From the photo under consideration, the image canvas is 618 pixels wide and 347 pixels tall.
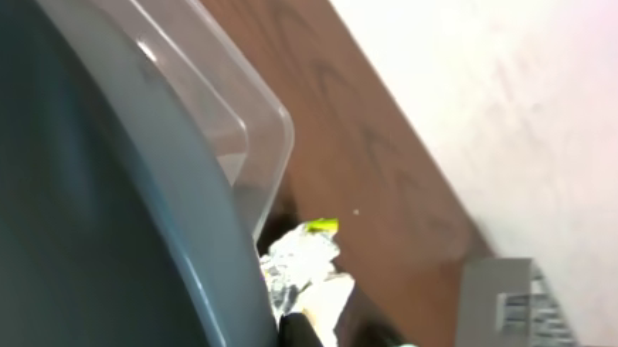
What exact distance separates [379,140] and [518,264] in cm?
31.8

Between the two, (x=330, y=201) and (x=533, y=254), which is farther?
(x=533, y=254)

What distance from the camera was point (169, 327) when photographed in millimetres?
103

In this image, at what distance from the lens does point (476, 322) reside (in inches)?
27.59

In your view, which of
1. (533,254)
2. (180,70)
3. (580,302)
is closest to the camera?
(180,70)

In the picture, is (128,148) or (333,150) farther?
(333,150)

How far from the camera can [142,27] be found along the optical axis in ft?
0.84

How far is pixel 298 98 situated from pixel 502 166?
38.7 cm

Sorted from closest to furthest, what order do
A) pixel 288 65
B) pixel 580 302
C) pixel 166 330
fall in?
pixel 166 330
pixel 288 65
pixel 580 302

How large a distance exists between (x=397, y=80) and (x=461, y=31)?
10.4 cm

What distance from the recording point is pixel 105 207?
99 mm

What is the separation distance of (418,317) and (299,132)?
311 millimetres

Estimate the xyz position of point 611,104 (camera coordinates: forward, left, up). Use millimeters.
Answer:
(593, -364, 84)

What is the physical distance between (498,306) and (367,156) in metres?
0.32

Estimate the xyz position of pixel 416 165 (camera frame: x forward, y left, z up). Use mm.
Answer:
(683, -152, 12)

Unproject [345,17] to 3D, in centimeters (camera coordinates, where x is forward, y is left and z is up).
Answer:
(57.2, -4.3, 19.2)

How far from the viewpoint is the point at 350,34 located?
58.9 centimetres

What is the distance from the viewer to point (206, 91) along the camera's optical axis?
28.3 centimetres

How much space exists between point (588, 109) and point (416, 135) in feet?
0.70

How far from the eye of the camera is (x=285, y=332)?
3.30 inches

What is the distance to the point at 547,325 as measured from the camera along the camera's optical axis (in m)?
0.86

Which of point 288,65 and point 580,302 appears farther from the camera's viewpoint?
point 580,302

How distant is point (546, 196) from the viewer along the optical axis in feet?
2.46
